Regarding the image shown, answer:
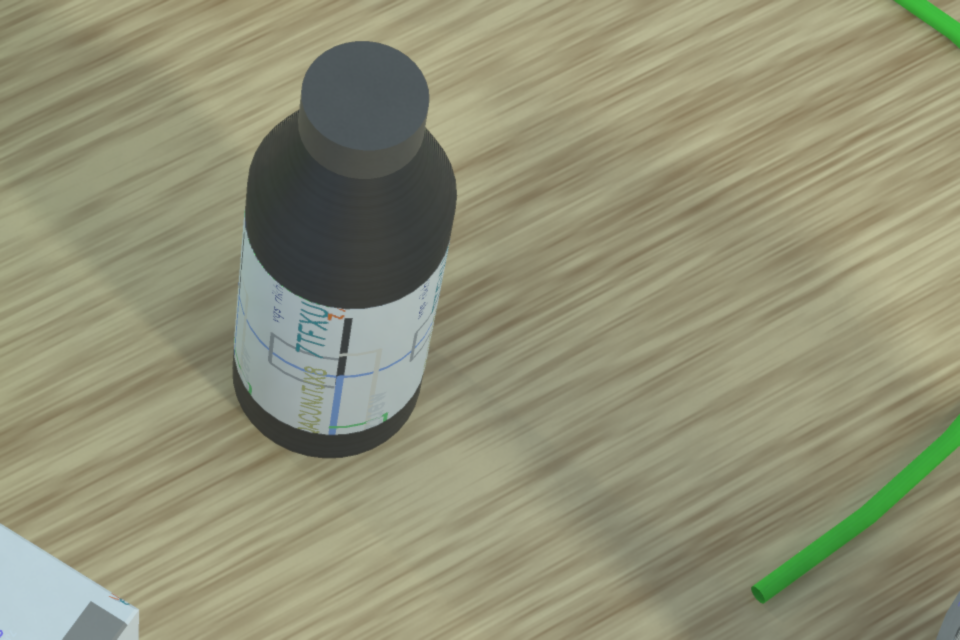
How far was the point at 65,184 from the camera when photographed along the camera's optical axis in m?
0.89

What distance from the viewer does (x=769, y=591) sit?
2.776 feet

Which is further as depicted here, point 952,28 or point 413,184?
point 952,28

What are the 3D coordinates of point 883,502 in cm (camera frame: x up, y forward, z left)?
(-4.9, 86.2, -10.9)

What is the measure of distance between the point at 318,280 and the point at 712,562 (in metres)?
0.15

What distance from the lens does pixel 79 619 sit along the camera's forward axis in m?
0.75

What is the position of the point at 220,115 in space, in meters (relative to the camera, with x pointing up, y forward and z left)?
(0.058, 0.903, 0.073)

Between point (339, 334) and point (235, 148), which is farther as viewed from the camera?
point (235, 148)

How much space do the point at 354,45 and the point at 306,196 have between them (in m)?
0.04

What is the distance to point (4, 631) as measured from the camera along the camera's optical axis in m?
0.74

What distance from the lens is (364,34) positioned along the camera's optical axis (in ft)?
3.02

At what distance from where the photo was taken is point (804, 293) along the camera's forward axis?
35.28 inches

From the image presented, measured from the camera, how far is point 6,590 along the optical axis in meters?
0.75

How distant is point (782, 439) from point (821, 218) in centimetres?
7.2

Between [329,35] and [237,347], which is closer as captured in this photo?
[237,347]

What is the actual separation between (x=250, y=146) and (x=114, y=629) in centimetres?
19.5

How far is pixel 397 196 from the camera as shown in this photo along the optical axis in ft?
2.49
